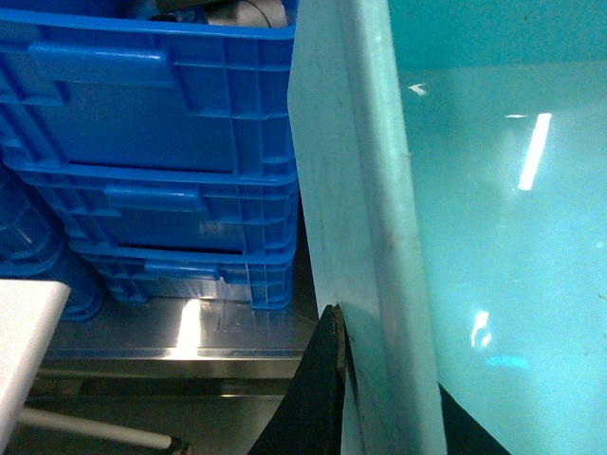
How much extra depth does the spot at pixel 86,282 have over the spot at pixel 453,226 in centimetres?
44.0

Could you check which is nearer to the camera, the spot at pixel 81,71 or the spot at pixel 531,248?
spot at pixel 531,248

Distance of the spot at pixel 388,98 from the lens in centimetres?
5.5

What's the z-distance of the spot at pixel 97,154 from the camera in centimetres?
38.6

